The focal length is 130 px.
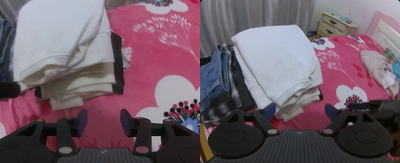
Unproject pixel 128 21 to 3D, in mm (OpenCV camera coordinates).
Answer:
(94, -197, 403)

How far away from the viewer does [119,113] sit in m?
0.28

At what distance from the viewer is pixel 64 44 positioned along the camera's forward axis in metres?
0.23

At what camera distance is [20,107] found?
35.0 centimetres

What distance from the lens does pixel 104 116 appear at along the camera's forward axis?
11.10 inches

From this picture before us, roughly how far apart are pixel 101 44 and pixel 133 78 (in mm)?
114

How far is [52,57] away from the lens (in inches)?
8.84

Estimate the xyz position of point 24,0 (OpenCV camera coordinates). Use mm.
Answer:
(-751, -801, 984)

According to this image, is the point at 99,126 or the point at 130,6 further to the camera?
the point at 130,6

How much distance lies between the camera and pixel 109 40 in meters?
0.25

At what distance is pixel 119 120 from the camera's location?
268mm

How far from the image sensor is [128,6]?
45.5 centimetres

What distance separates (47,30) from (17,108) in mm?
259

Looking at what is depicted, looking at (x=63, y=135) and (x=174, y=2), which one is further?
(x=174, y=2)

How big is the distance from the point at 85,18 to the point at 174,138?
0.25 m

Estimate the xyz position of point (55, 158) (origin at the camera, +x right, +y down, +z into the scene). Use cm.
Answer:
(-2.1, 3.6, 5.2)

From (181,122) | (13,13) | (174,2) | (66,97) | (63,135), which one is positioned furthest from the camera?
(13,13)

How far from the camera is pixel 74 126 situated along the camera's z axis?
0.09 metres

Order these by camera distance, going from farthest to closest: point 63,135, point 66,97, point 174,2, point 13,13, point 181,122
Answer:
1. point 13,13
2. point 174,2
3. point 66,97
4. point 181,122
5. point 63,135

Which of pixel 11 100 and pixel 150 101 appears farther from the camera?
pixel 11 100

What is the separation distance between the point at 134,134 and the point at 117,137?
0.18m

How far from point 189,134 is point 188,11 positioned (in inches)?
20.86

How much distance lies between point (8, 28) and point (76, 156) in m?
0.45
